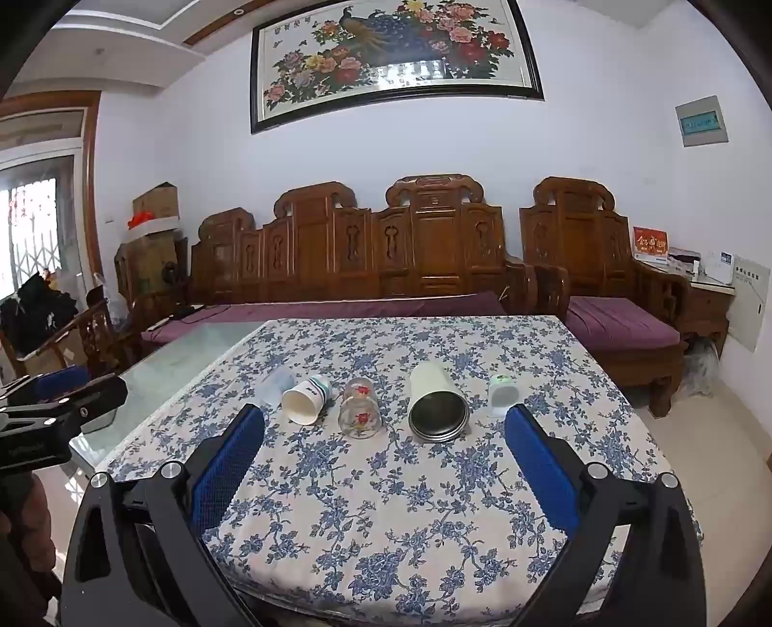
Input: Is the white paper cup near (304, 401) small enough across to fit a 10 centimetres opening?
Output: Yes
